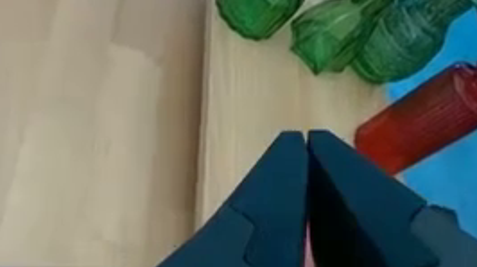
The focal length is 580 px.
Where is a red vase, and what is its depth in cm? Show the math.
Location: (450, 106)
Edges: (418, 87), (451, 143)
Apparent size = √((451 - 418)² + (143 - 87)²) = 65 px
Real size ≈ 4.9 cm
Distance = focal length · real size / apparent size = 580 · 4.9 / 65 = 43.7 cm
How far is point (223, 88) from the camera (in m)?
0.458
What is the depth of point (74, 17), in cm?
47.3
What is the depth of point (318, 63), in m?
0.521
